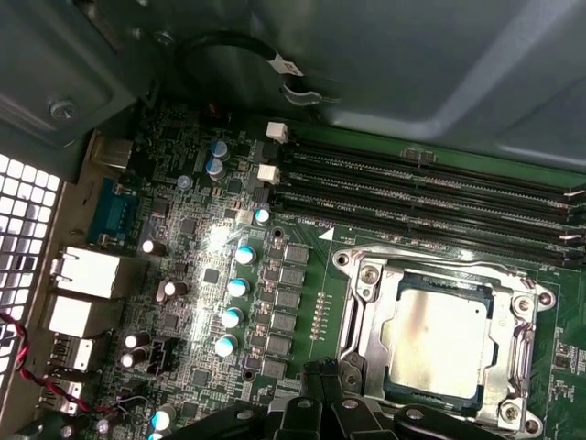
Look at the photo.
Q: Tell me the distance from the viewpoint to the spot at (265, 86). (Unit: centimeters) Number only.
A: 15.8
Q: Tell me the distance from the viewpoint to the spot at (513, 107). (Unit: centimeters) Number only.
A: 13.5
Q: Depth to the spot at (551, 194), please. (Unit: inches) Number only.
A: 6.6
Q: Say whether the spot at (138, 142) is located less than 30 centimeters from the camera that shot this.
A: Yes
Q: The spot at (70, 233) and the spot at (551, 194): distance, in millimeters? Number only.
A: 216
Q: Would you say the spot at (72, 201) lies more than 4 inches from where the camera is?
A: Yes
